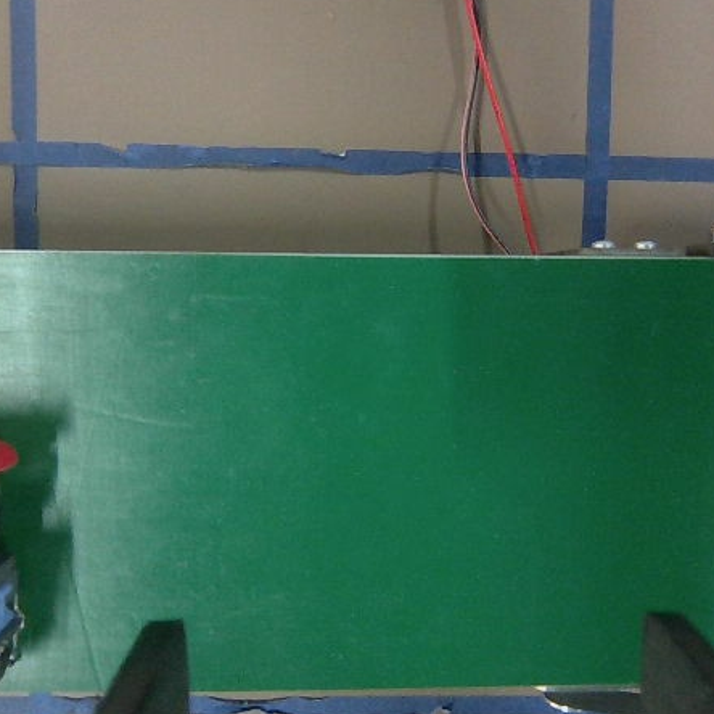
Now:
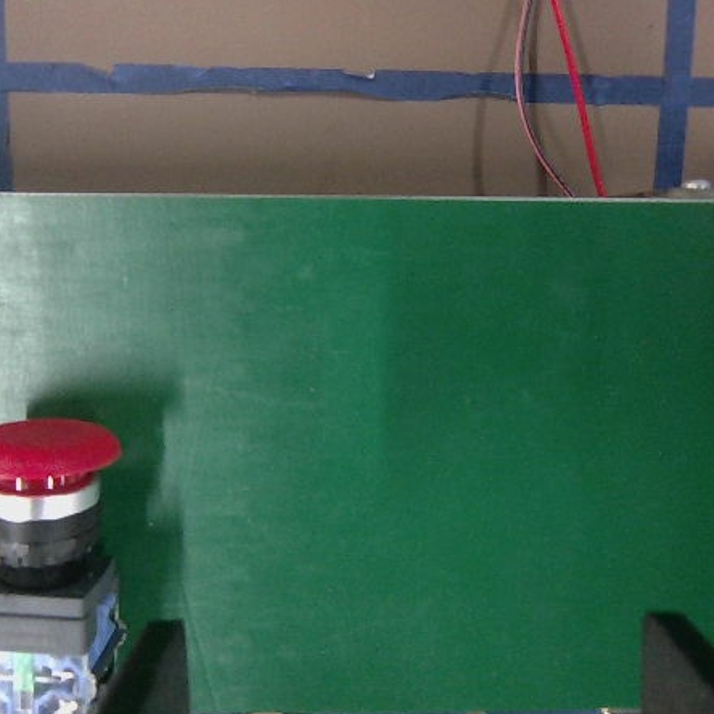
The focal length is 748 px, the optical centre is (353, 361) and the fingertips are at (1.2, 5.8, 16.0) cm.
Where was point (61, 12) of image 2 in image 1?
[85, 101]
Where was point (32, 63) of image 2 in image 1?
[59, 142]
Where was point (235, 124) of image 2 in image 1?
[228, 194]
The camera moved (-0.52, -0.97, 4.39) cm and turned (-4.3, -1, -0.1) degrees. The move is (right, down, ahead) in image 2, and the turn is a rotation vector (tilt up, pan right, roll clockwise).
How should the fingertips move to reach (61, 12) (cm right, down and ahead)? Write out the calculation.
Match in image 1: (85, 101)
Lens distortion: small
With the camera's turn undone = (85, 101) rotated by (4.3, 1, 0.1) degrees = (92, 38)
Disparity in x = 92 - 61 = 31 px
Pixels from centre = 92 - 353 = -261 px
Depth = (focal length * move right - pixels from centre * move ahead) / disparity = (748 * (-0.52) - (-261) * 4.39) / 31 = (-388.96 - (-1145.79)) / 31 = 756.83 / 31 = 24.4 cm
Right of the camera = (x - centre x) * depth / focal length = (61 - 353) * 24.4 / 748 = -9.5 cm
Down from the camera = (y - centre y) * depth / focal length = (12 - 361) * 24.4 / 748 = -11.4 cm
From the fingertips = (right, down, depth) - fingertips = (-9.5, -11.4, 24.4) - (1.2, 5.8, 16.0) = (-10.7, -17.2, 8.4) cm
Between the fingers? no
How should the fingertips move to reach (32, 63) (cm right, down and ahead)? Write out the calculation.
Match in image 1: (59, 142)
Lens distortion: small
With the camera's turn undone = (59, 142) rotated by (4.3, 1, 0.1) degrees = (67, 81)
Disparity in x = 67 - 32 = 35 px
Pixels from centre = 67 - 353 = -286 px
Depth = (focal length * move right - pixels from centre * move ahead) / disparity = (748 * (-0.52) - (-286) * 4.39) / 35 = (-388.96 - (-1255.54)) / 35 = 866.58 / 35 = 24.8 cm
Right of the camera = (x - centre x) * depth / focal length = (32 - 353) * 24.8 / 748 = -10.6 cm
Down from the camera = (y - centre y) * depth / focal length = (63 - 361) * 24.8 / 748 = -9.9 cm
From the fingertips = (right, down, depth) - fingertips = (-10.6, -9.9, 24.8) - (1.2, 5.8, 16.0) = (-11.8, -15.7, 8.8) cm
Between the fingers? no
